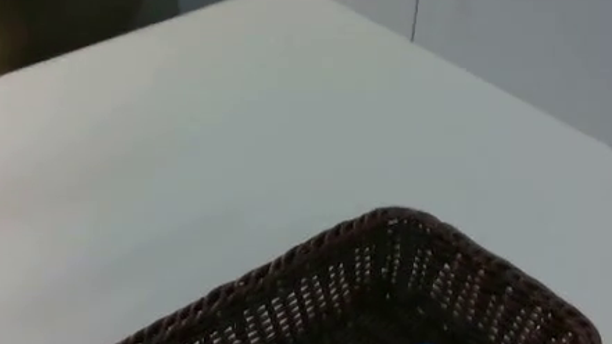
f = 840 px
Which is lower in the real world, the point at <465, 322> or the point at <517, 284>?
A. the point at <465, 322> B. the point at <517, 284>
A
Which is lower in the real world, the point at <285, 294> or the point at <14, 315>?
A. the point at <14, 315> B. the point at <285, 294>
A
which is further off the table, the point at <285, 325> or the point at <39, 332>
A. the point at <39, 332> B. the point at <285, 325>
B
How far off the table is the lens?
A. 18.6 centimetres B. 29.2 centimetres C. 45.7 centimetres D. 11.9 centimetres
C
